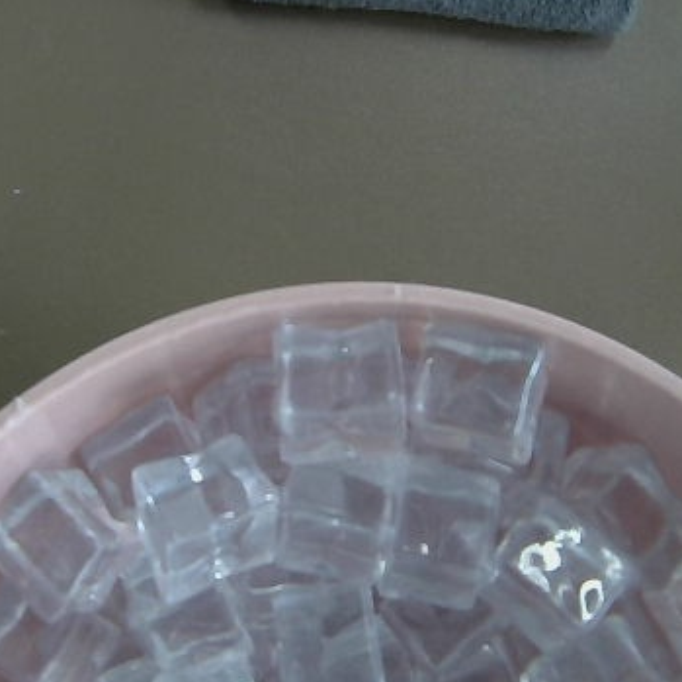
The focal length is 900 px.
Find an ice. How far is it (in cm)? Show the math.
Pixel: (341, 376)
Opposite edges: (277, 394), (402, 389)
Size in pixels = √((402 − 277)² + (394 − 389)²) = 125 px
Real size ≈ 2.4 cm
Depth = focal length × real size ÷ size in pixels = 900 × 2.4 ÷ 125 = 17.3 cm
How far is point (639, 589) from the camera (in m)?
0.177
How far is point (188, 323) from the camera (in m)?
0.157
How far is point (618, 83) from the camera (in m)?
0.270
